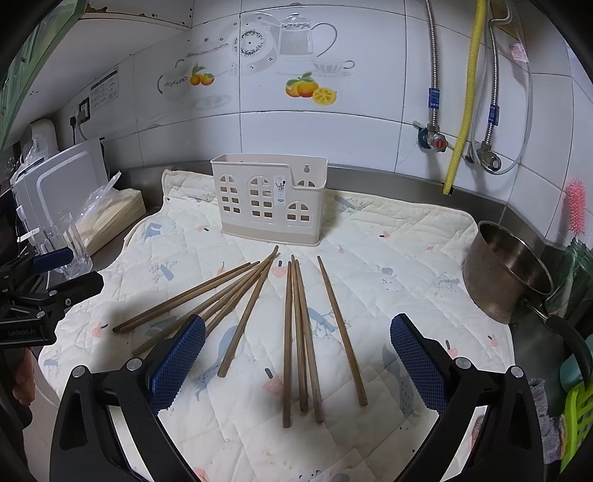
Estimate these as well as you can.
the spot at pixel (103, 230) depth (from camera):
0.392m
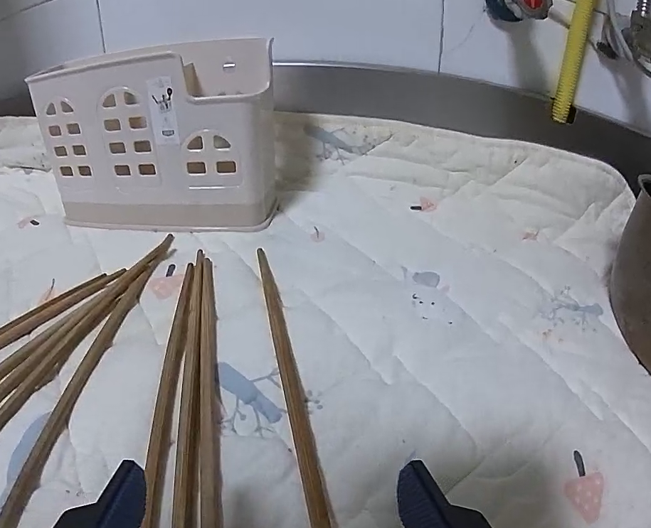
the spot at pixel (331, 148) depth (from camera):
0.392m
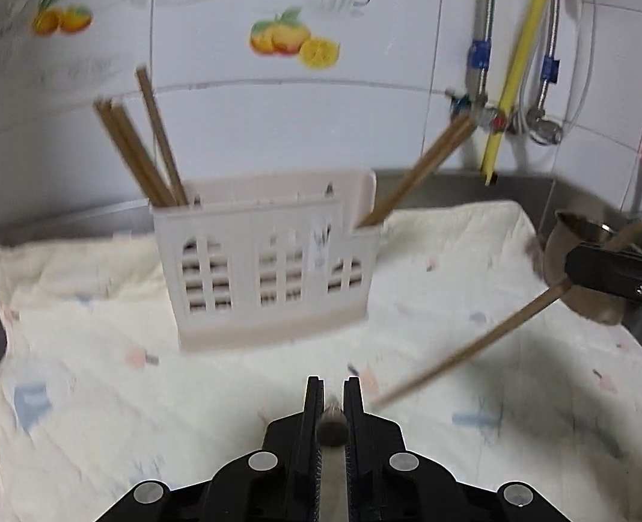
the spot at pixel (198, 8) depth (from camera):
0.286m
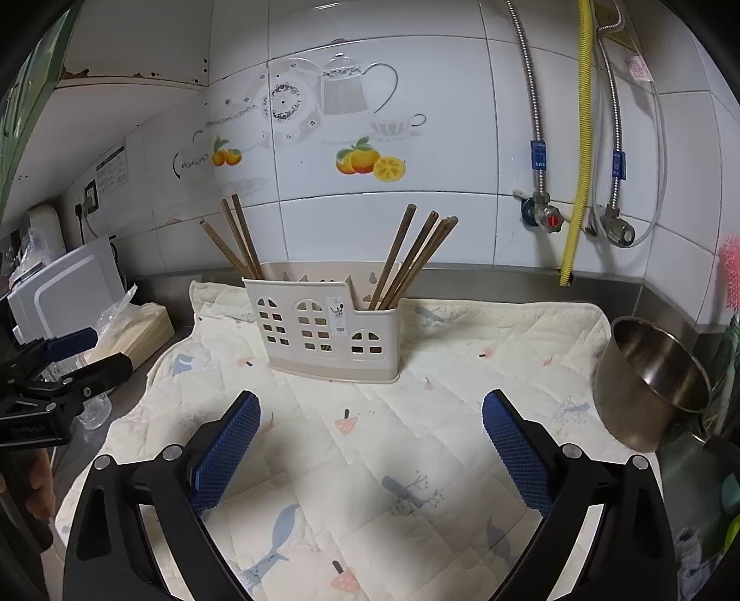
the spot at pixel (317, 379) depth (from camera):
0.374m
